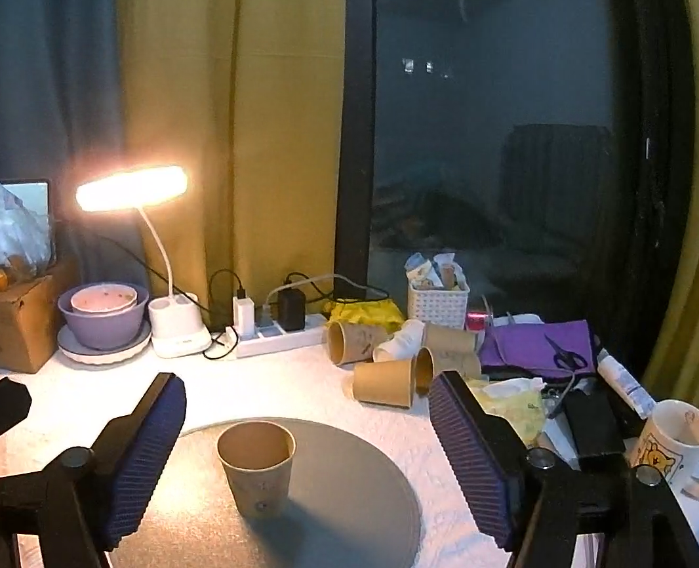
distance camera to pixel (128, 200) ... 18.8 in
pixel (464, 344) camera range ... 23.9 in
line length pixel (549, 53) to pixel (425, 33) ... 16.0 in
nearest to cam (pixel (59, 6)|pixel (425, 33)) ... pixel (59, 6)
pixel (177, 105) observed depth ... 21.1 in
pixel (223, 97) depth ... 22.8 in
